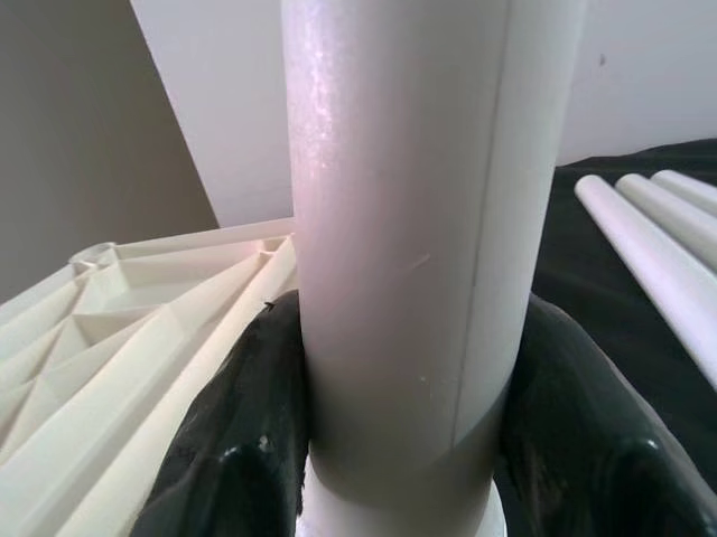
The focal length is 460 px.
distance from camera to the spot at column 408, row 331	6.0 cm
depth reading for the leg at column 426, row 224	5.6 cm
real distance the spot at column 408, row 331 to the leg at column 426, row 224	1.4 cm
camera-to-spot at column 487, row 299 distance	6.0 cm
